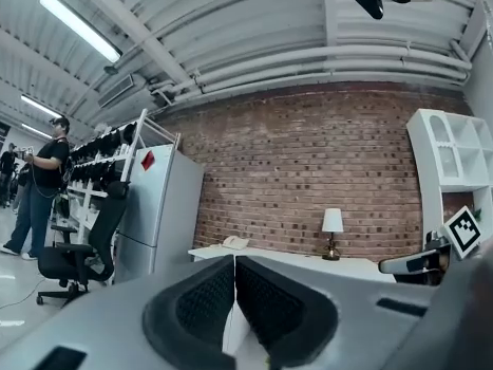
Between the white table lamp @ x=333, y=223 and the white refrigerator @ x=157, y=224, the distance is 1308 mm.
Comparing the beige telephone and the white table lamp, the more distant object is the beige telephone.
